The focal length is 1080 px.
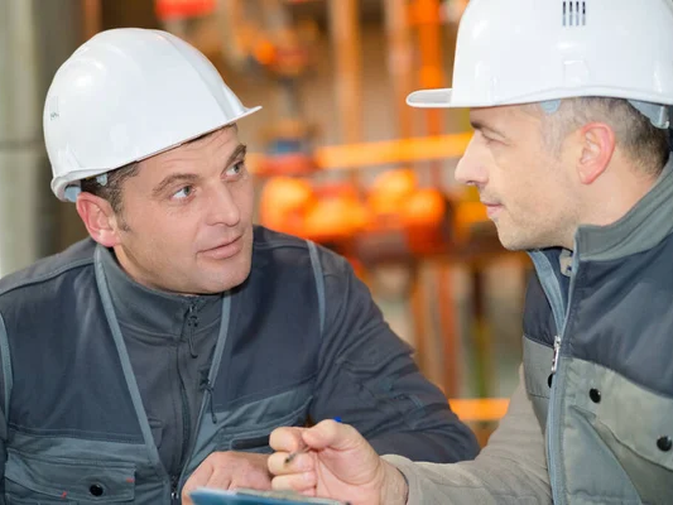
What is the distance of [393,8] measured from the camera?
210 inches

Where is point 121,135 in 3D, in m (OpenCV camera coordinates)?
(-0.46, -0.25, 2.32)

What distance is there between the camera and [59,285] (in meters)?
2.49

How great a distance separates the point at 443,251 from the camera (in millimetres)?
4880

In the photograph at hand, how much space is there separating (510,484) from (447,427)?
0.32 metres

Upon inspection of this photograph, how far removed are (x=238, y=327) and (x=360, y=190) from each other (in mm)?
3141

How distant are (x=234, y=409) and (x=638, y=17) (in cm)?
120

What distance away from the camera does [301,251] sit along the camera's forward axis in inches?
104

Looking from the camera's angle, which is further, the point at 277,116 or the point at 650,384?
the point at 277,116

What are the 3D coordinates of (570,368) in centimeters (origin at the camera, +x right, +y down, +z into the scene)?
(41, 20, 192)

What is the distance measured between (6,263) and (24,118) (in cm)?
43

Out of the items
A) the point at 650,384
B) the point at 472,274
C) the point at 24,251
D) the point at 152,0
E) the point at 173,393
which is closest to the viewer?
the point at 650,384

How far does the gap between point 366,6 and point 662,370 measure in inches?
233

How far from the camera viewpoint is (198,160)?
2.32 meters

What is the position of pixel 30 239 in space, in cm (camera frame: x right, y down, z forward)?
(-89, -4, 315)

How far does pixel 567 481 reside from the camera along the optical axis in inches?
75.3

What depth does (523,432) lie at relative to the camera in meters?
2.28

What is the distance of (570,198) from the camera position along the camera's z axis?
192 centimetres

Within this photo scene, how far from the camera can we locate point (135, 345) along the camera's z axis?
2421 millimetres

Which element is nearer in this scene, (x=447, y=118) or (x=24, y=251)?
(x=24, y=251)

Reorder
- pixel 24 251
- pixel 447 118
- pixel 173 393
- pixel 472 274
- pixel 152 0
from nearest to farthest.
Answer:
pixel 173 393 < pixel 24 251 < pixel 152 0 < pixel 472 274 < pixel 447 118

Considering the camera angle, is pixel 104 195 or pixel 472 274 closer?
pixel 104 195

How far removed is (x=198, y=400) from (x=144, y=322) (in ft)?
0.70
